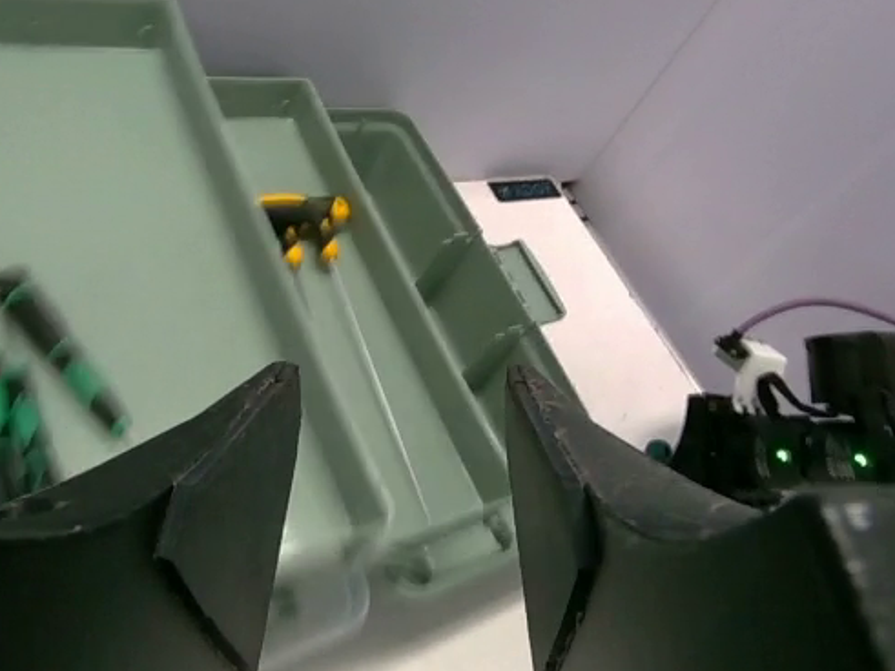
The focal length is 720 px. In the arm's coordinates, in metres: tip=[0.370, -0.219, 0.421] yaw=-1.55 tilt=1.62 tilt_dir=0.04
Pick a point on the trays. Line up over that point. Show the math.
Trays: at (403, 402)
Spot straight below the gripper: (211, 650)
Gap right in the picture ≈ 0.103 m
Gap up in the picture ≈ 0.187 m
Picture right, in the arm's axes = (cos(yaw), sin(yaw)) = (cos(-1.55), sin(-1.55)) = (0.021, -1.000)
Picture up, in the arm's axes = (-sin(yaw), cos(yaw)) = (1.000, 0.021)
Move = gap right × picture right + gap up × picture up = 0.103 × (0.021, -1.000) + 0.187 × (1.000, 0.021) = (0.189, -0.099) m
Goal = tip + move = (0.370, -0.219) + (0.189, -0.099) = (0.559, -0.318) m
Length of the move = √(0.189² + (-0.099)²) = 0.213 m
Lined up already (within 0.02 m)? 0.213 ≥ 0.02, so no
